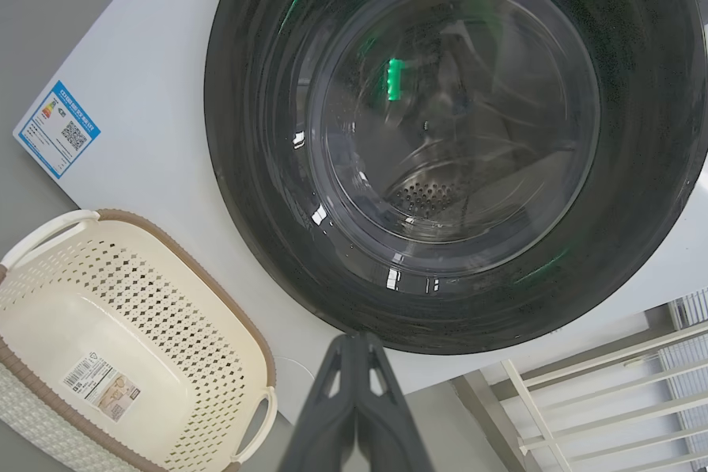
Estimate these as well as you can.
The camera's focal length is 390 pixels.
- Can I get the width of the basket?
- About 27.7cm
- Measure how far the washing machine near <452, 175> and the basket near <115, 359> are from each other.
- About 45.6cm
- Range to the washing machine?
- About 43.2cm
